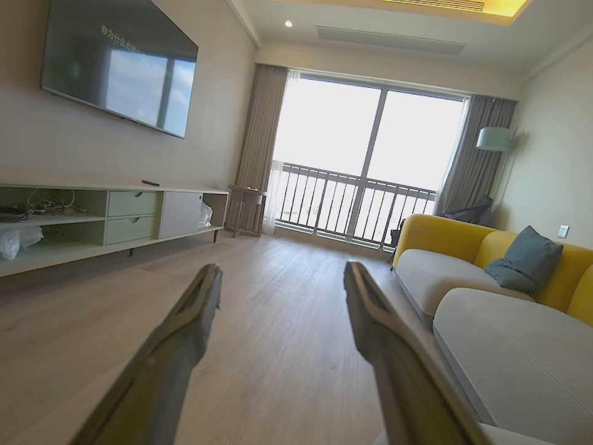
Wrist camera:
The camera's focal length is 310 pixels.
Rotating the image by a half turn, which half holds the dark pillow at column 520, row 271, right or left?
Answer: left
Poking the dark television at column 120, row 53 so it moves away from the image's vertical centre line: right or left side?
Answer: right
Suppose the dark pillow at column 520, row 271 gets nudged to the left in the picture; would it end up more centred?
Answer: yes
